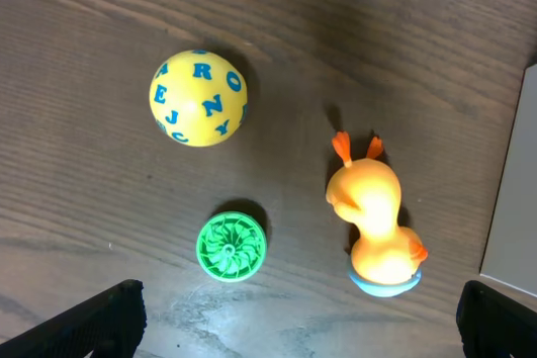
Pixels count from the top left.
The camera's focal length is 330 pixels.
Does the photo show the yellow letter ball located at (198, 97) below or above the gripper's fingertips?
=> above
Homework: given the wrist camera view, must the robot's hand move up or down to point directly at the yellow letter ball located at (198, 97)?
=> up
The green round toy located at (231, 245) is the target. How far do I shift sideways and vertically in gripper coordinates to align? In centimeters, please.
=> left: 4.7, then down: 7.4
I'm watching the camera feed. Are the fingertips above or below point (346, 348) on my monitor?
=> above
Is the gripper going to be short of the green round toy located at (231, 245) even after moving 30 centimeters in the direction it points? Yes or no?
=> no
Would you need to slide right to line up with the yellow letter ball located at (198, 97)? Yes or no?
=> no
